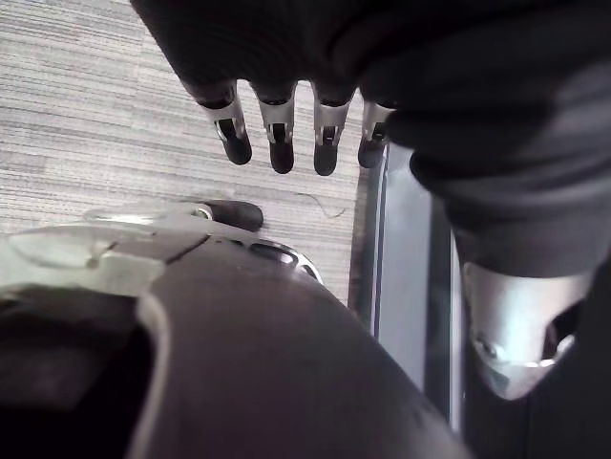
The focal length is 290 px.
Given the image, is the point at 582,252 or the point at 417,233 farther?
the point at 417,233

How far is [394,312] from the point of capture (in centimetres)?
50.2

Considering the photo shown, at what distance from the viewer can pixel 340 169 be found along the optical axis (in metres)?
0.644

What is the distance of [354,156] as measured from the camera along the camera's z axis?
0.654 m

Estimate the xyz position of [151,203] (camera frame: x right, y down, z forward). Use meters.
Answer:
(-0.304, -0.064, 0.544)

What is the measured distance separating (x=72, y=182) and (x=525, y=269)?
26.18 inches

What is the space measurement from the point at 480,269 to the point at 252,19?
0.083 metres

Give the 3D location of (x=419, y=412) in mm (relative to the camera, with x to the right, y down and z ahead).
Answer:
(27, 44, 74)

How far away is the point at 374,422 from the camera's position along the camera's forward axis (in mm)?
64

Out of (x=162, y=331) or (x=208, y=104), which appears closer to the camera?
(x=162, y=331)

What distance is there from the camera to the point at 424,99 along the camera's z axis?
0.059m

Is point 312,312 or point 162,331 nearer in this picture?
point 162,331

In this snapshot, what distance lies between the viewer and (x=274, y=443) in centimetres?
5.2

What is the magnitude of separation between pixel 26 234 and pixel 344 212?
0.564 metres

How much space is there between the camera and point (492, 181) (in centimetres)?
6.1

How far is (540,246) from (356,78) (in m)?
0.057

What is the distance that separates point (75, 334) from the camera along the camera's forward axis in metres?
0.066

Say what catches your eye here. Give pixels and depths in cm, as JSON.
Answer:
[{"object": "floor", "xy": [94, 116], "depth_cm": 53.1}]
